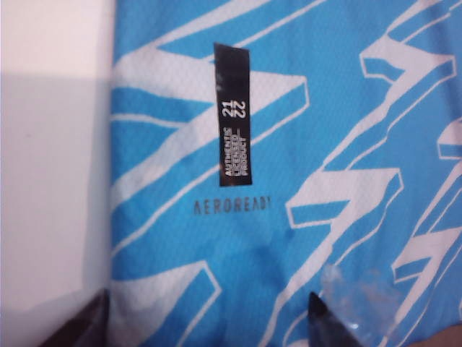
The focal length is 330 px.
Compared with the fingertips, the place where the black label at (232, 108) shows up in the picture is higher.
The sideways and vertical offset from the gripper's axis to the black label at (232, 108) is 0.7 centimeters to the right and 4.0 centimeters up.
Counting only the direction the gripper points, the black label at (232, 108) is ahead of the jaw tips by 5.9 centimeters.
